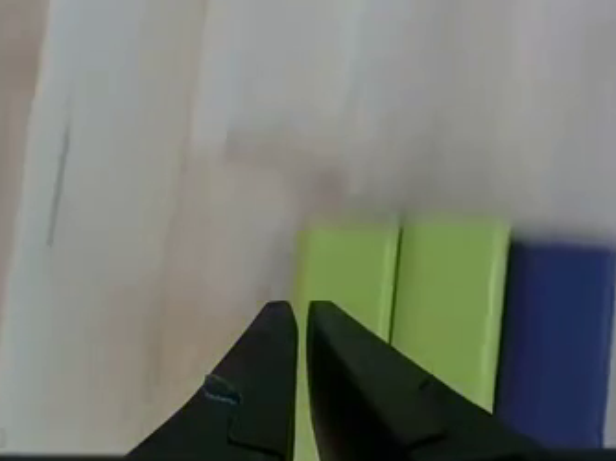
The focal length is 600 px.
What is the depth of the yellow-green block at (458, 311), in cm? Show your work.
True size ≈ 2.5 cm
Edge pixels: (394, 306), (503, 316)
Apparent size = √((503 - 394)² + (316 - 306)²) = 109 px
Depth = focal length × true size / apparent size = 600 × 2.5 / 109 = 13.8 cm
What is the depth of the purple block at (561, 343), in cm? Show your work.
True size ≈ 2.5 cm
Edge pixels: (502, 339), (612, 348)
Apparent size = √((612 - 502)² + (348 - 339)²) = 110 px
Depth = focal length × true size / apparent size = 600 × 2.5 / 110 = 13.6 cm
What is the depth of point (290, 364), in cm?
7.9
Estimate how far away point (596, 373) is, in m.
0.137
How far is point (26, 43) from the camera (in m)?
0.171
